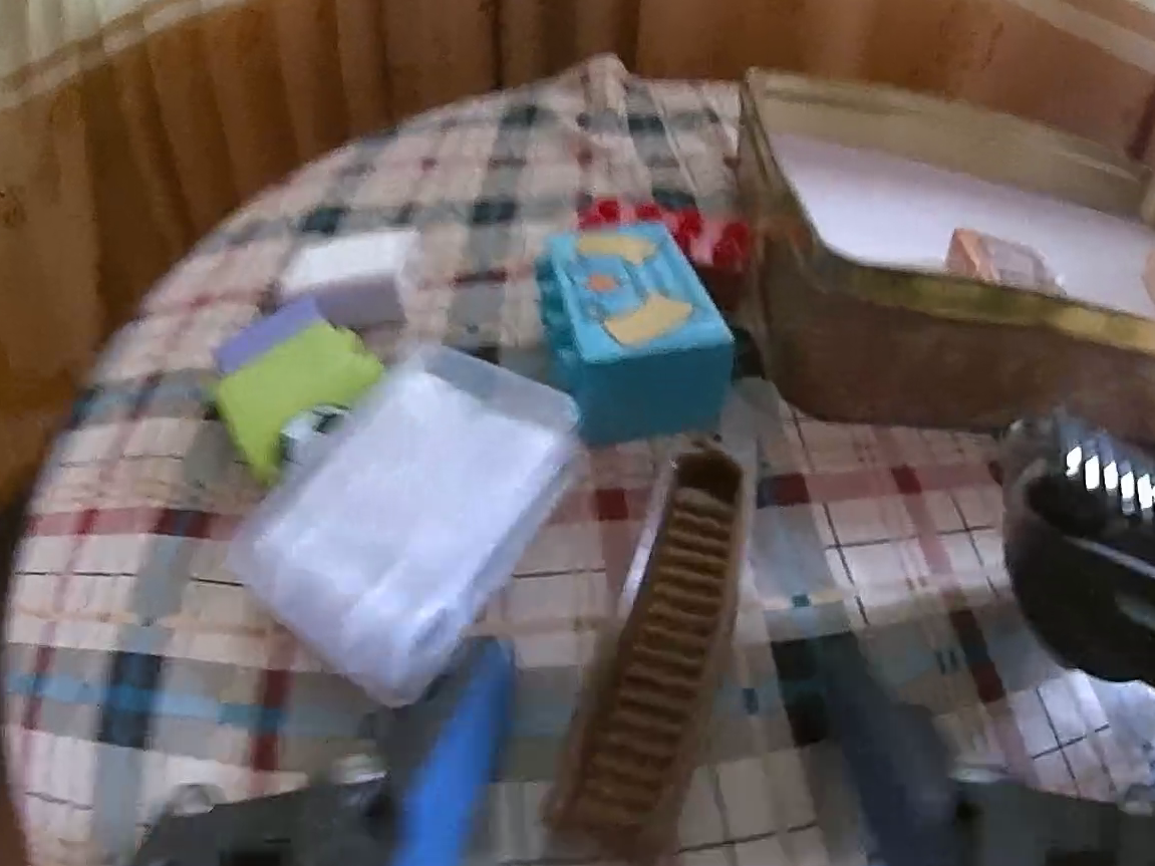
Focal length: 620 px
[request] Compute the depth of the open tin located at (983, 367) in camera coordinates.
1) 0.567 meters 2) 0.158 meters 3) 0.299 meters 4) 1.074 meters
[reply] 2
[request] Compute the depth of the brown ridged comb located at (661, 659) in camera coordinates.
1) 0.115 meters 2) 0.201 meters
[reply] 1
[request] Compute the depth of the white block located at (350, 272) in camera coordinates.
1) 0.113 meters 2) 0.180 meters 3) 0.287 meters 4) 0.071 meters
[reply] 2
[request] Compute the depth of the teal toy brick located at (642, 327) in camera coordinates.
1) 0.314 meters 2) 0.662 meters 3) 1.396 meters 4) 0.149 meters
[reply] 4
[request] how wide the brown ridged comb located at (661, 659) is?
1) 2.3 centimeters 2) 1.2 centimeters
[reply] 1
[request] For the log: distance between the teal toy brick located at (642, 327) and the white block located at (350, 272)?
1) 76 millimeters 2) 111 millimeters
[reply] 2
